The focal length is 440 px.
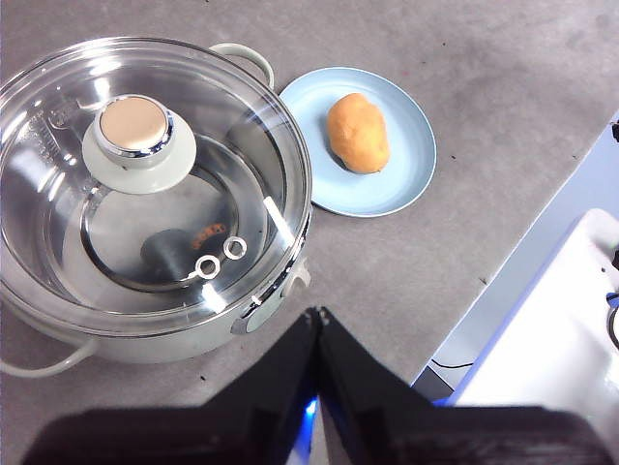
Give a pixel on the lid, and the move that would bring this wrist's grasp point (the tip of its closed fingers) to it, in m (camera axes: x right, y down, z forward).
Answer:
(135, 145), offset (-0.110, -0.080, 0.136)

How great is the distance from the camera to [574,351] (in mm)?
476

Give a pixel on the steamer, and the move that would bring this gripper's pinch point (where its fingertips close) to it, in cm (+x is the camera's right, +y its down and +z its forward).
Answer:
[145,193], offset (-11.2, -5.3, 15.5)

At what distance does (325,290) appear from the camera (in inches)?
18.10

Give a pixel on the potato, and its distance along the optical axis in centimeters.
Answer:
(357,132), 47.0 centimeters

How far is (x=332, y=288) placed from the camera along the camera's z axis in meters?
0.46

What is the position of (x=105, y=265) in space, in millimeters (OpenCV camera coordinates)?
(-185, 29, 387)

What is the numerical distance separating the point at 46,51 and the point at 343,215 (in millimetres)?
381

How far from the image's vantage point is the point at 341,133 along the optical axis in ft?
1.56

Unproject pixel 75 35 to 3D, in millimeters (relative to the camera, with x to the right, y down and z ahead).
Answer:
(-278, -228, 509)

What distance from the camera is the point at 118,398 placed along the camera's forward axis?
389 millimetres

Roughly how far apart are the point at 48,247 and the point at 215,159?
0.16 meters

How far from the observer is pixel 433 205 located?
524 mm

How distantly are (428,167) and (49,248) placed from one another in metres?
0.40

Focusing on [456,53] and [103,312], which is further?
[456,53]

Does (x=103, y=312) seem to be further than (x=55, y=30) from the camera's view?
No

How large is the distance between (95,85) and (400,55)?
15.81 inches

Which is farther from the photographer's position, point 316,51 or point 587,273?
point 316,51

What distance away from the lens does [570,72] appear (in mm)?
657

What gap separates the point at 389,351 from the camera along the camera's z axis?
449mm
